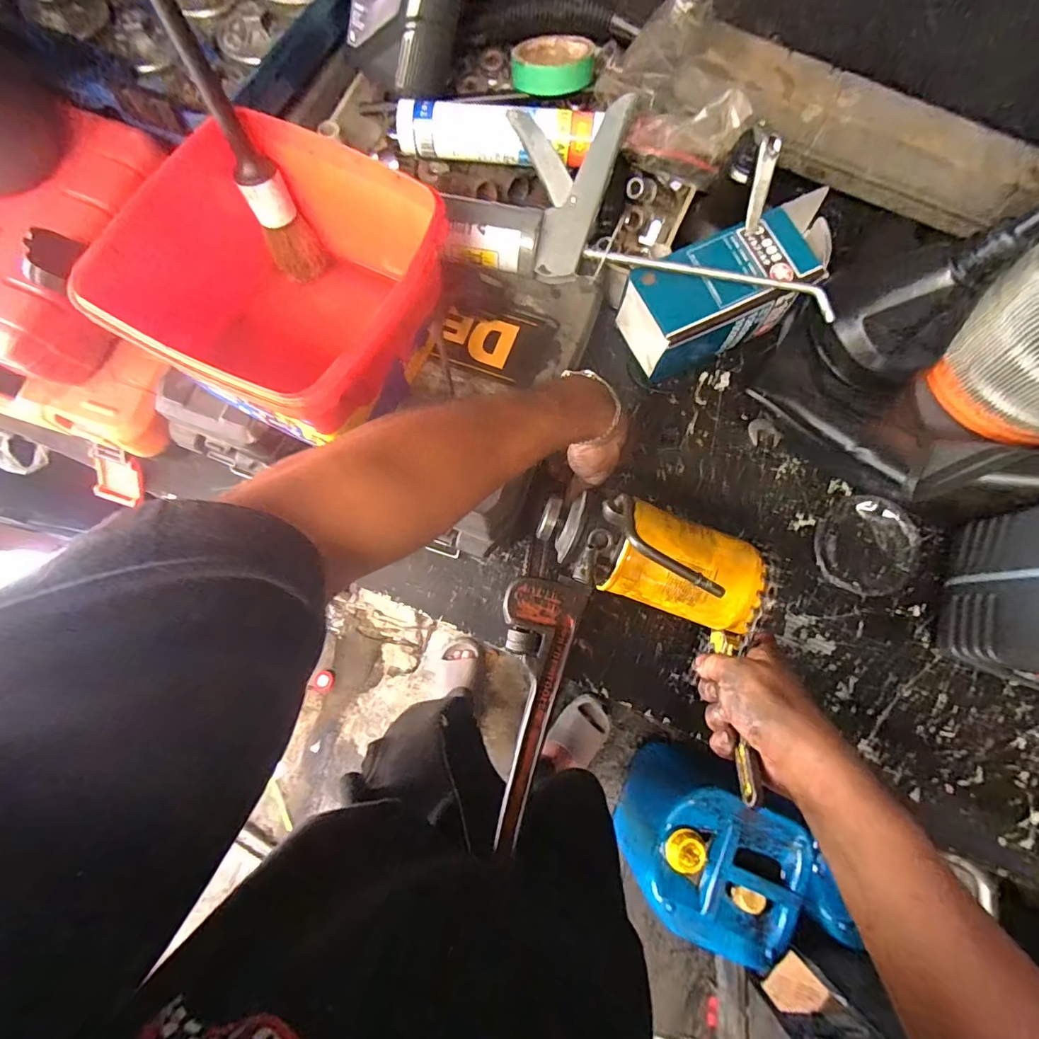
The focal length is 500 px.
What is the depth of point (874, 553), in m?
0.483
